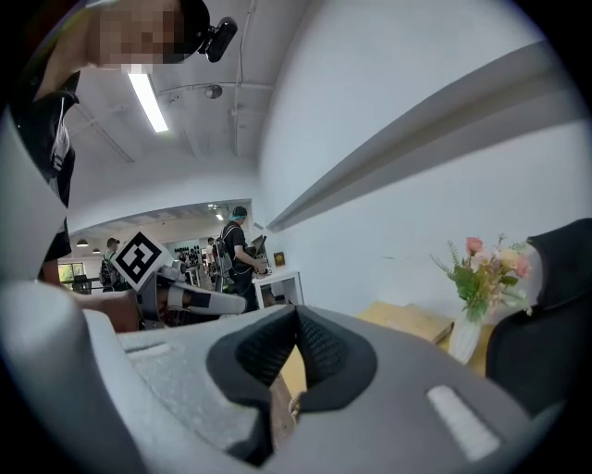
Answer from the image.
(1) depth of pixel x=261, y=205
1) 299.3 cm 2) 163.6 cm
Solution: 1
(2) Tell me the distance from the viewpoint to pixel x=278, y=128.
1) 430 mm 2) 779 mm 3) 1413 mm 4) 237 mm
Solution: 3
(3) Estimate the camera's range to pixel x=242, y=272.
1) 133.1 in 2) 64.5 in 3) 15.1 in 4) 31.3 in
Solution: 2
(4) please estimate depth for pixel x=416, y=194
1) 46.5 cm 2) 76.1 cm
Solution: 1
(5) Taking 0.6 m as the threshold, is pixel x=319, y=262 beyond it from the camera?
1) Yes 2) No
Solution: 1
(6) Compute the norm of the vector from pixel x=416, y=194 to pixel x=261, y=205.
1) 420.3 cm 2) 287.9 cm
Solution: 2
